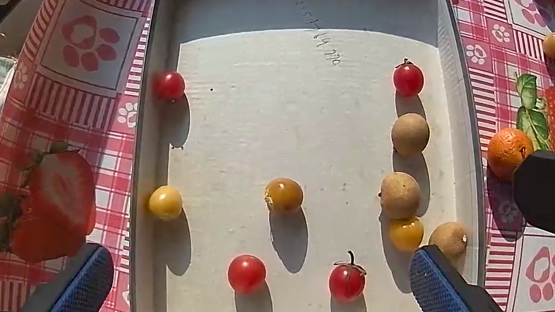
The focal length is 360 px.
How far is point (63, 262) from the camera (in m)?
0.21
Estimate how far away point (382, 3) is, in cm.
25.1
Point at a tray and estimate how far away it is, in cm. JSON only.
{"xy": [286, 40], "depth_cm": 24.5}
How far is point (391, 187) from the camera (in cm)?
20.0
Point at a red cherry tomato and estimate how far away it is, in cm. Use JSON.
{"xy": [244, 272], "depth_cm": 19.5}
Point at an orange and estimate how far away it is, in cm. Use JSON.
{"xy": [510, 145], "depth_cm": 19.8}
